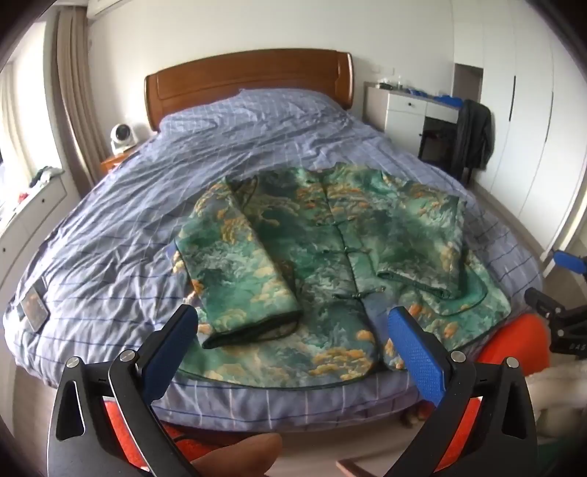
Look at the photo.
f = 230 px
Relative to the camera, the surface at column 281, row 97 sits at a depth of 1380 mm.
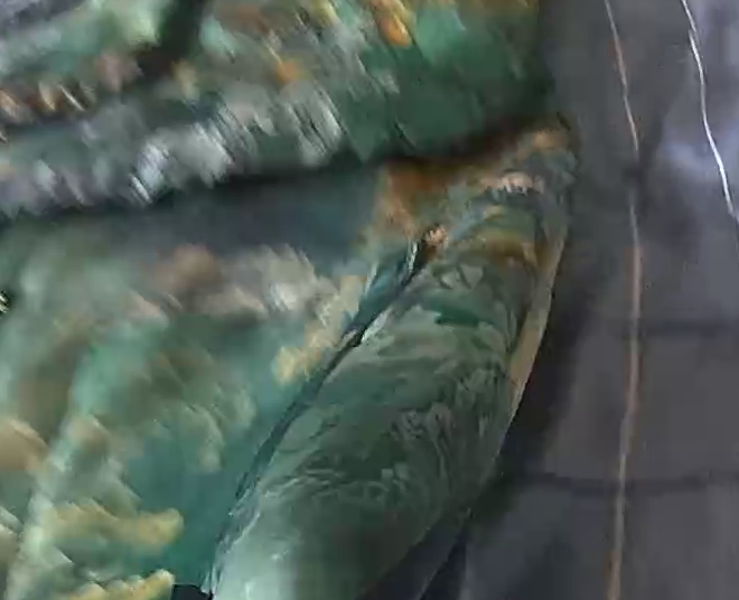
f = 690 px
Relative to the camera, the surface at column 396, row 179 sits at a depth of 267 mm.
